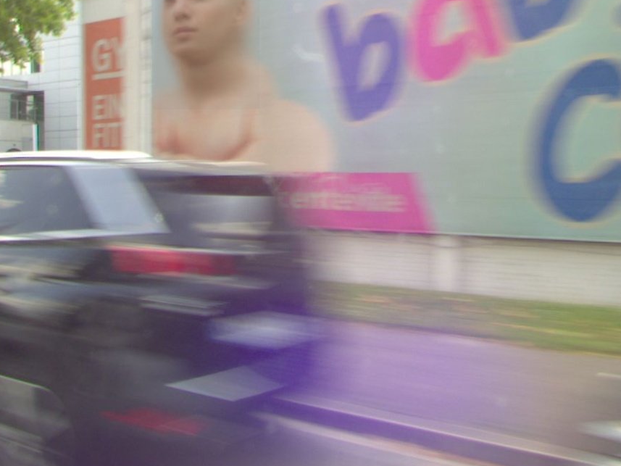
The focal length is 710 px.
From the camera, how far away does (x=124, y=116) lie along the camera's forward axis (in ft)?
65.8

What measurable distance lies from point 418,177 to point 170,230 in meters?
9.72

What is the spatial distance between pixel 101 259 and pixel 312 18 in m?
11.3

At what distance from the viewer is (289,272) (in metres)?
3.84

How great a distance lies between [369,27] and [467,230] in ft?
13.4

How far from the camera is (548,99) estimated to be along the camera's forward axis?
11.0 m

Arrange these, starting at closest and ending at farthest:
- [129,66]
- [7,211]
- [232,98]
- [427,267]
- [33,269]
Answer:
1. [33,269]
2. [7,211]
3. [427,267]
4. [232,98]
5. [129,66]

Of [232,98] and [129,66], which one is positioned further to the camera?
[129,66]

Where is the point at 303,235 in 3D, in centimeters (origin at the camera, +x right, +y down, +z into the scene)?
(-3, 1, 412)

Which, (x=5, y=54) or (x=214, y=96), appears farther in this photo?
(x=5, y=54)

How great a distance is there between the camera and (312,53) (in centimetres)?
1377

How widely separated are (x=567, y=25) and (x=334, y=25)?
179 inches

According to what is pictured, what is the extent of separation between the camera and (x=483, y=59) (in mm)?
11652

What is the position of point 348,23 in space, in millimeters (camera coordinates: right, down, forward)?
(723, -3820, 13244)

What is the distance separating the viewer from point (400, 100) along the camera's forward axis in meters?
12.7

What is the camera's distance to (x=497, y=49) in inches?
453

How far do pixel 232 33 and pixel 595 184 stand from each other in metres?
8.17

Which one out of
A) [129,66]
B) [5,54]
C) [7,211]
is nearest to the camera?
[7,211]

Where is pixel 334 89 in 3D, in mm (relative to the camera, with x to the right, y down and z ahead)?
(474, -2644, 13524)

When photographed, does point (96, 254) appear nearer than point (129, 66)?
Yes

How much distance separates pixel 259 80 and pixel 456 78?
447 centimetres

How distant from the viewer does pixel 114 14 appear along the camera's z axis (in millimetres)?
20078

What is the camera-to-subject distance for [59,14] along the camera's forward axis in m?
27.5
